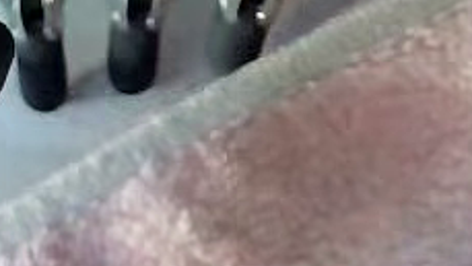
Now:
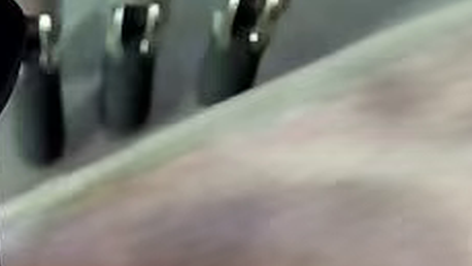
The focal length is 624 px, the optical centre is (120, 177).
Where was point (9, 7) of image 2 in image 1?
on the gripper
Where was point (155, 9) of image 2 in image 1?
on the gripper
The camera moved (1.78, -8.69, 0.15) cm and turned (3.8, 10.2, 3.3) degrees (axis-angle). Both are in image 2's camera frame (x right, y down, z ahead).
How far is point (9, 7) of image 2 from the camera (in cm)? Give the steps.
Match in image 1: it moves with the camera, so can't triangulate
Estimated depth ≈ 6.1 cm
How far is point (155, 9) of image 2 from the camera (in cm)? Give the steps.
Match in image 1: it moves with the camera, so can't triangulate
Estimated depth ≈ 14.3 cm
